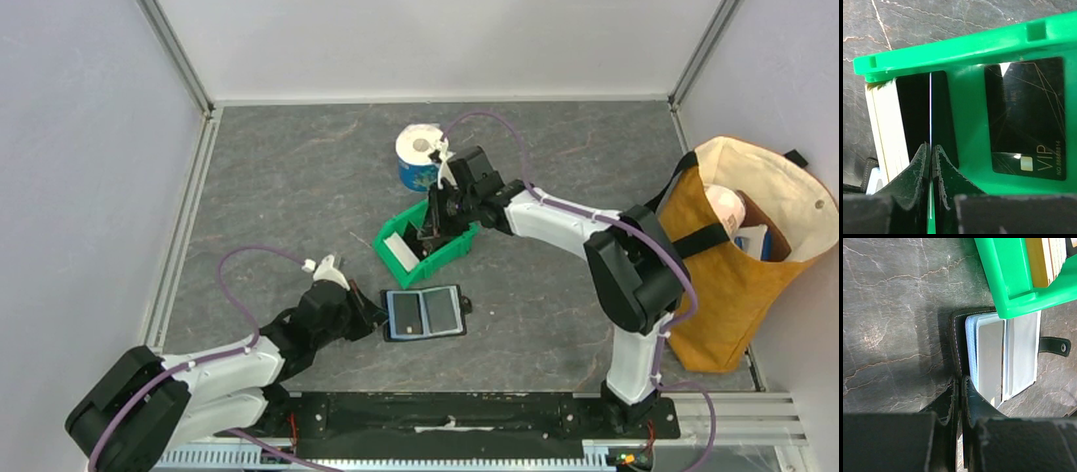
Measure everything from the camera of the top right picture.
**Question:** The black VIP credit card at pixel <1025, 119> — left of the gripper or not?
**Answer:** no

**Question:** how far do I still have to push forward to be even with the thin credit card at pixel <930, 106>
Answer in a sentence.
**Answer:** Along the tool axis, the thin credit card at pixel <930, 106> sits beyond the tool tip by 4.7 centimeters.

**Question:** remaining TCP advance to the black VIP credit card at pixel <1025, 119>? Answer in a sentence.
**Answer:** The gripper's remaining advance to be level with the black VIP credit card at pixel <1025, 119> is 3.1 centimeters.

